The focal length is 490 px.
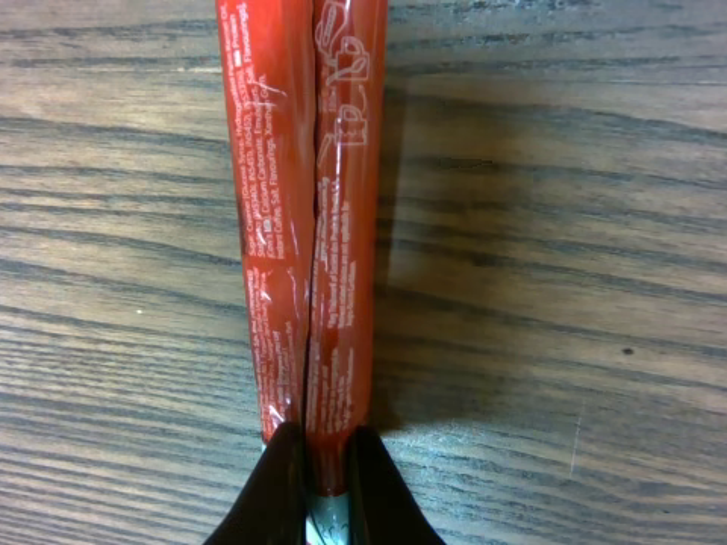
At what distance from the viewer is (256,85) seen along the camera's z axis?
0.249ft

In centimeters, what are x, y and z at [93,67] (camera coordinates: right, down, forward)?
(-5.0, -3.8, 8.7)

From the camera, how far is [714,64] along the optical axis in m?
0.08

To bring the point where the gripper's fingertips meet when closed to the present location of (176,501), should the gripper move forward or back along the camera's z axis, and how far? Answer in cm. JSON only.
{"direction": "forward", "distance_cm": 2.2}

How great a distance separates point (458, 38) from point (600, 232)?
0.04 meters

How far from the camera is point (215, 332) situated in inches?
3.97

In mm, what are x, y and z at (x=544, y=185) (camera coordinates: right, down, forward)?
(30, -15, 85)

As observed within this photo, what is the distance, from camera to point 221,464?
0.11 m

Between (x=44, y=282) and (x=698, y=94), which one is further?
(x=44, y=282)

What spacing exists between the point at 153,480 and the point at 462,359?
0.261 ft

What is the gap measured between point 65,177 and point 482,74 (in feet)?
0.27

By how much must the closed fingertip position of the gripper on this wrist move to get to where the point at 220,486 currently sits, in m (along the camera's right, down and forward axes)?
(-0.028, 0.016, 0.018)

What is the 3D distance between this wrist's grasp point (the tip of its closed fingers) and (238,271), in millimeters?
39

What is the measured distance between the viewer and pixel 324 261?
8.2cm

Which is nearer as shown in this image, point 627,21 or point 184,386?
point 627,21

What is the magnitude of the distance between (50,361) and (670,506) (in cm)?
13.5

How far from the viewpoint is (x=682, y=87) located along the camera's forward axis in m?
0.08

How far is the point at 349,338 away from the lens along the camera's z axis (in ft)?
0.28

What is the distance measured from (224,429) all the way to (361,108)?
0.07 m

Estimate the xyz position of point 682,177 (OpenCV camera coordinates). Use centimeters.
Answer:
(5.1, -1.5, 8.2)

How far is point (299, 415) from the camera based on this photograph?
0.09 meters

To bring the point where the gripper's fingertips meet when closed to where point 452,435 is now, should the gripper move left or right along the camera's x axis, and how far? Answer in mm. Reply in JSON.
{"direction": "right", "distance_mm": 24}

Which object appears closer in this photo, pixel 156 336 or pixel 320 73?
pixel 320 73

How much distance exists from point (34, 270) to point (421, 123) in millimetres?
86

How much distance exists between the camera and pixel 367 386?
0.09 meters
